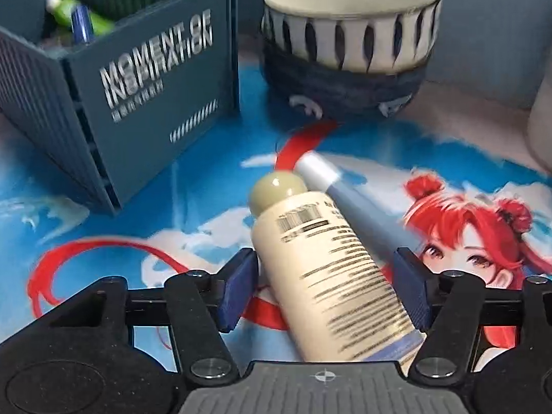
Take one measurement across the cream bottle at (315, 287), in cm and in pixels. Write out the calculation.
Physical size ≈ 3.5 cm
Endpoints: (281, 310), (367, 254)
Apparent size = √((367 − 281)² + (310 − 254)²) = 103 px
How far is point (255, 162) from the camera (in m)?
0.216
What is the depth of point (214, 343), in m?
0.064
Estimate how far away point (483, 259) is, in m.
0.183
